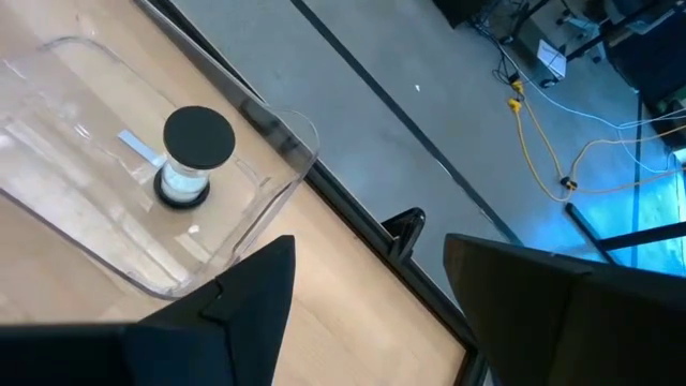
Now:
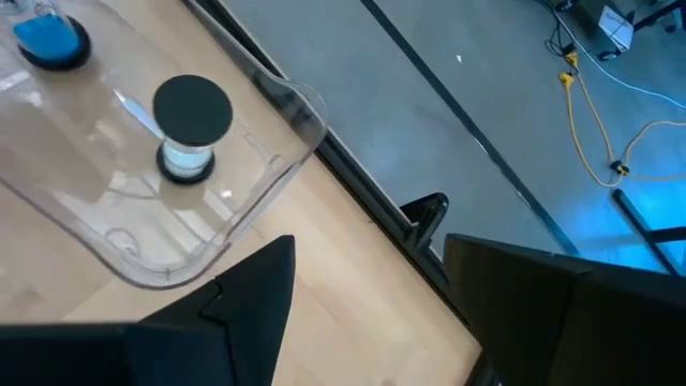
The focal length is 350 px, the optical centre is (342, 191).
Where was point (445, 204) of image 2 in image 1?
[422, 217]
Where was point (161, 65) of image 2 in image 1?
[150, 97]
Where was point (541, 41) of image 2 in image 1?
[489, 70]
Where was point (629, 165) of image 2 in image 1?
[576, 180]
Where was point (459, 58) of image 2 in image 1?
[417, 87]
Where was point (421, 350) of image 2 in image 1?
[410, 356]
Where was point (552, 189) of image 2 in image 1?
[511, 205]
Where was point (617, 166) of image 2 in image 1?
[567, 182]
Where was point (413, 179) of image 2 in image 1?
[382, 202]
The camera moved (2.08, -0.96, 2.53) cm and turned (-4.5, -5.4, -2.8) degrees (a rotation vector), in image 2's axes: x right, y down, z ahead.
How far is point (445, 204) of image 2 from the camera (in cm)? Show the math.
In image 1: (422, 217)
Lens distortion: small
Without the rotation = (422, 217) rotated by (4.5, 5.4, 2.8) degrees = (457, 195)
Shift in x = 457 - 445 = 12 px
Pixels from centre = 457 - 342 = 115 px
Depth = (focal length * move right - pixels from centre * move ahead) / shift = (350 * 2.08 - 115 * 2.53) / 12 = (728 - 290.95) / 12 = 437.05 / 12 = 36.4 cm
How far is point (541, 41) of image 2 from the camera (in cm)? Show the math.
In image 1: (489, 70)
Lens distortion: small
Without the rotation = (489, 70) rotated by (4.5, 5.4, 2.8) degrees = (542, 40)
Shift in x = 542 - 541 = 1 px, too small to triangulate
Estimated depth ~ 229.0 cm
